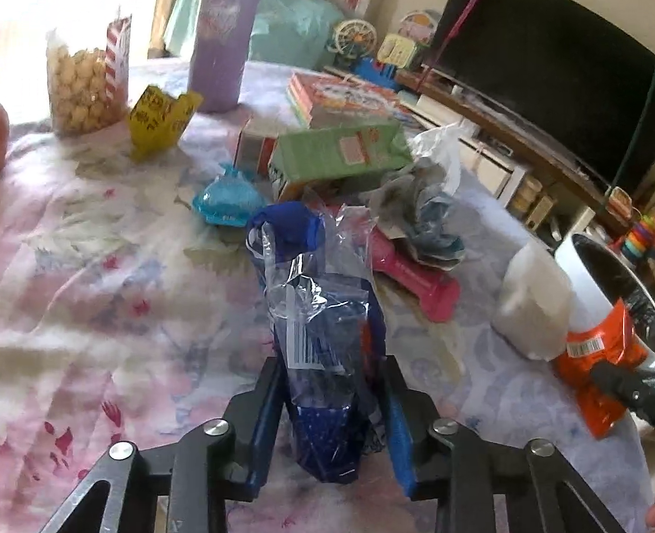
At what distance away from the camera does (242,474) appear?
0.06m

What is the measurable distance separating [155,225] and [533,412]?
0.773 ft

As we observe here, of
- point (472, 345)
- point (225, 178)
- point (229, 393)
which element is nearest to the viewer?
point (229, 393)

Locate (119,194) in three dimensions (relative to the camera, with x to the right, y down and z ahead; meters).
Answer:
(-0.134, -0.048, 0.176)

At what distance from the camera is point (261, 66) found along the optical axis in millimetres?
481

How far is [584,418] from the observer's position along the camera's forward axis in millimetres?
146

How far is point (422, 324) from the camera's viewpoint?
0.543 feet

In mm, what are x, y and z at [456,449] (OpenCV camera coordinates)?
(30, 43, 64)

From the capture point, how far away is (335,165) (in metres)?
0.18

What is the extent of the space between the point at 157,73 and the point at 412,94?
1297mm

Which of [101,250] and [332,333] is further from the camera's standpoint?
[101,250]

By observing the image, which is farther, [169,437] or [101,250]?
[101,250]

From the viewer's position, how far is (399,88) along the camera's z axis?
4.560 feet

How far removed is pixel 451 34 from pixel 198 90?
1343mm

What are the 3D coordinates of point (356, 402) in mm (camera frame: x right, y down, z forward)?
(8, 39, 89)

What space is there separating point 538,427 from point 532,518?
0.401ft

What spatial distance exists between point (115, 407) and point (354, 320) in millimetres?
97

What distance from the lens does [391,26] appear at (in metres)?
1.50

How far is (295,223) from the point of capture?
106mm

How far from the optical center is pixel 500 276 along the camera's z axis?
8.49 inches

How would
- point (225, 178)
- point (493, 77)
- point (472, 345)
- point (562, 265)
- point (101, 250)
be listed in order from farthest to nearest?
1. point (493, 77)
2. point (562, 265)
3. point (225, 178)
4. point (472, 345)
5. point (101, 250)

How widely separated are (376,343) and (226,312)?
71 millimetres
